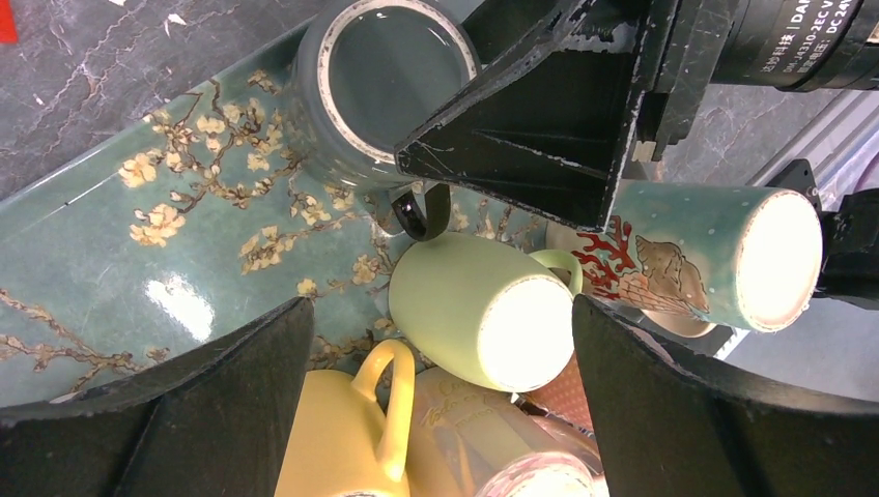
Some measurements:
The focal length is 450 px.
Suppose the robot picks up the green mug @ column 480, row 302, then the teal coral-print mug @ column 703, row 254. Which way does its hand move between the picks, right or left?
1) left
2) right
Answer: 2
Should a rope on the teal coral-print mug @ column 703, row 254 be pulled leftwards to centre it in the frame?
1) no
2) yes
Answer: 2
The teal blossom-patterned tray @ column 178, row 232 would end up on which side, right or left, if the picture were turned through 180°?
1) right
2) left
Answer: 1
